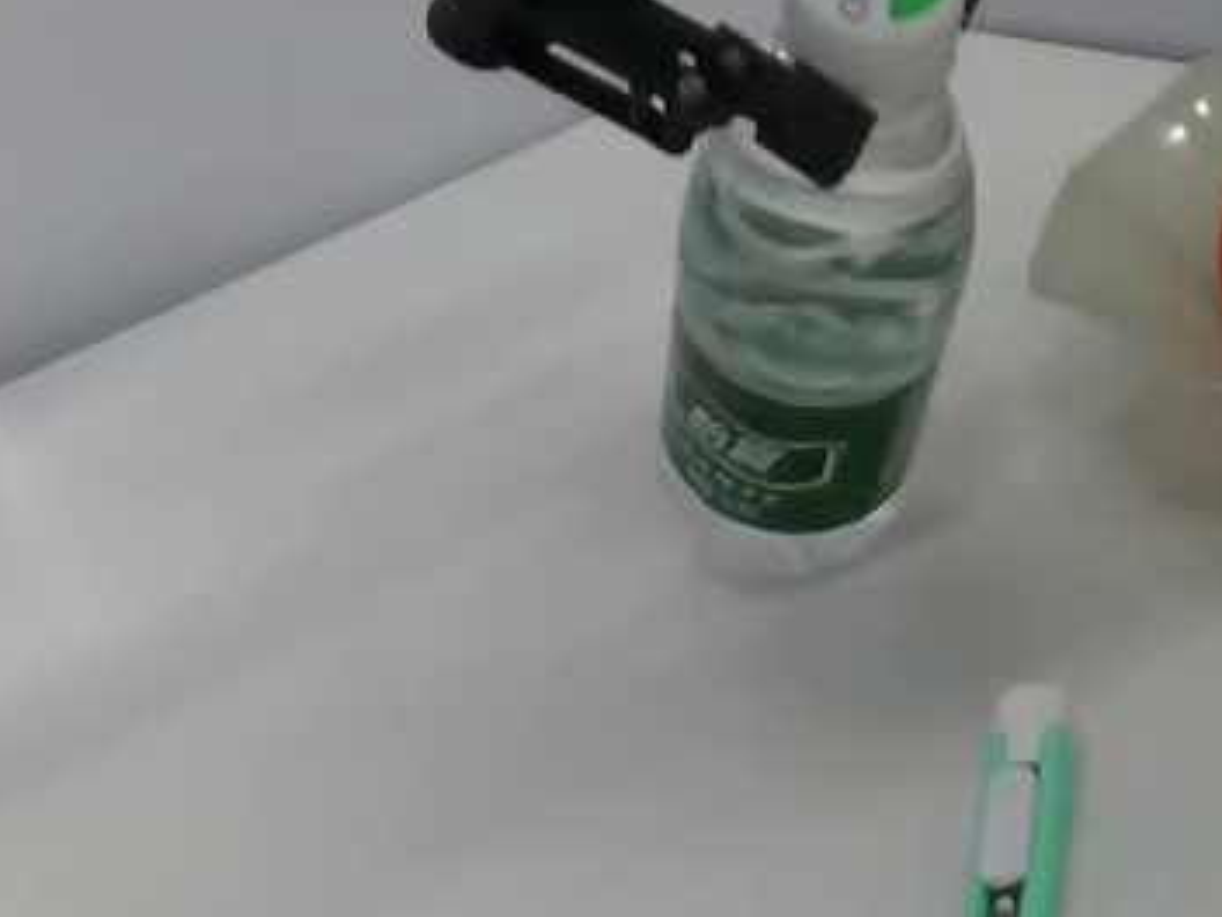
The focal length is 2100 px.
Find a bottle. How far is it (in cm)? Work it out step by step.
Position in the image: (817, 303)
Edge pixels: (685, 219), (963, 281)
Size in the image = sqrt((963 - 685)^2 + (281 - 219)^2) = 285 px
Actual size: about 5.7 cm
Distance = focal length * actual size / size in the image = 2100 * 5.7 / 285 = 42.0 cm
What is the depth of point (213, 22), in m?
0.851
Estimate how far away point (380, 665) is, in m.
0.523
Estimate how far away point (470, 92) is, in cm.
91.0
